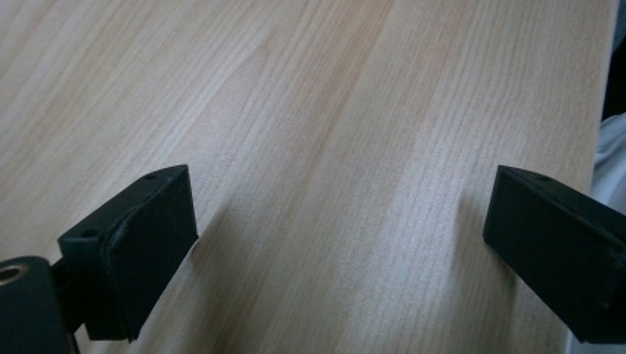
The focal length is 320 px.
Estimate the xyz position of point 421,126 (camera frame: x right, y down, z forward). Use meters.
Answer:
(0.039, -0.018, 0.114)

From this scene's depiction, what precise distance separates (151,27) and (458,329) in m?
0.16

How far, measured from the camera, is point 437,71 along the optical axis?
121 mm

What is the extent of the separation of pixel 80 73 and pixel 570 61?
19.2 cm

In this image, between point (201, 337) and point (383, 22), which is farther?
point (383, 22)

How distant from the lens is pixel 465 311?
95mm

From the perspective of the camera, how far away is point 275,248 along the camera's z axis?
10.2 cm

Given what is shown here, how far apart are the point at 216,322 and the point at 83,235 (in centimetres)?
5.2

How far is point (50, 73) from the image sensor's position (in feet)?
0.42

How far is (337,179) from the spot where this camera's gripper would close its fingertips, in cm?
0.3

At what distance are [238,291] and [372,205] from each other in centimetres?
5.0

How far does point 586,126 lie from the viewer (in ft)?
0.37

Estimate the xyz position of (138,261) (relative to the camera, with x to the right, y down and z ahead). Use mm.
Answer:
(-36, 18, 66)

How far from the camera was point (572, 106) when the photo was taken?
11.5 centimetres

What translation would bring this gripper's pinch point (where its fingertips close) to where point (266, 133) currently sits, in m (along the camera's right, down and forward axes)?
(-0.027, -0.018, 0.004)

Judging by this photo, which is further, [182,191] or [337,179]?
[337,179]

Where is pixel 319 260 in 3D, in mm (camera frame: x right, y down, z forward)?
(2, 26, 101)

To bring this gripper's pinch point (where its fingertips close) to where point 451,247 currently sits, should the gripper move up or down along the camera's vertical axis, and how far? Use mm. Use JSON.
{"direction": "down", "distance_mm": 20}

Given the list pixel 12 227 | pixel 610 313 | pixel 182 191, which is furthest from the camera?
pixel 12 227

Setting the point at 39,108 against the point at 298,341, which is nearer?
the point at 298,341

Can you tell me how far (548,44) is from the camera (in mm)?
123

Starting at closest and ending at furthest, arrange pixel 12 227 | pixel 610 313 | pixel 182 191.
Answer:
pixel 610 313
pixel 182 191
pixel 12 227

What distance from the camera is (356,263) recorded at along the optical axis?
0.328 feet

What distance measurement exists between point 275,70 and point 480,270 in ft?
0.33

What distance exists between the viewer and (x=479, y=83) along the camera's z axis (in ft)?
0.39

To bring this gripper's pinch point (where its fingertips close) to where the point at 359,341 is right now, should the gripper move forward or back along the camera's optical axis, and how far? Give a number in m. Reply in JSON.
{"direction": "back", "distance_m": 0.019}

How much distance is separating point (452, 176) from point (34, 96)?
6.33 inches
